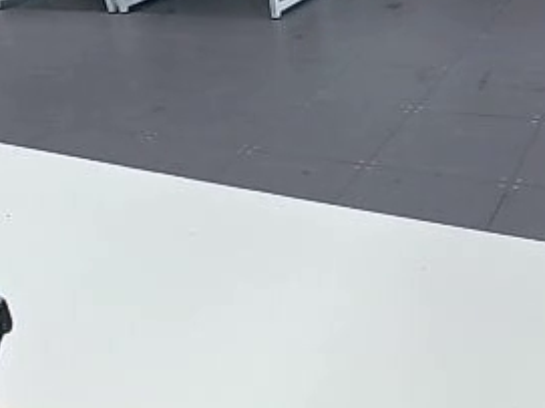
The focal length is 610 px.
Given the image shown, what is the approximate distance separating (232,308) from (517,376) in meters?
0.185

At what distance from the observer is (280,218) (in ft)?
1.611

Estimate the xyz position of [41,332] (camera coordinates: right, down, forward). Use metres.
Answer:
(-0.155, 0.087, 0.414)

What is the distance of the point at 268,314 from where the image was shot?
39.5cm

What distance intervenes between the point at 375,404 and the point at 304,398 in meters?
0.040

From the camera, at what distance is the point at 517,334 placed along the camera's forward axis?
1.129 feet

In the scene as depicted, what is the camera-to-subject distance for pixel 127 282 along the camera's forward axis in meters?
0.450

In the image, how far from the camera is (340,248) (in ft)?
1.455

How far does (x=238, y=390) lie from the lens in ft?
1.122

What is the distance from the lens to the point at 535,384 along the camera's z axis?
312mm

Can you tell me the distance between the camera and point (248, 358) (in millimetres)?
363

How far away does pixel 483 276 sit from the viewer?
39.3cm

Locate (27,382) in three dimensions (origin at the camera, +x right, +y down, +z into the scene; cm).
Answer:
(-15.0, 11.0, 37.5)

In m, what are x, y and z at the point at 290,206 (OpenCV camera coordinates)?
(0.015, 0.002, 0.504)
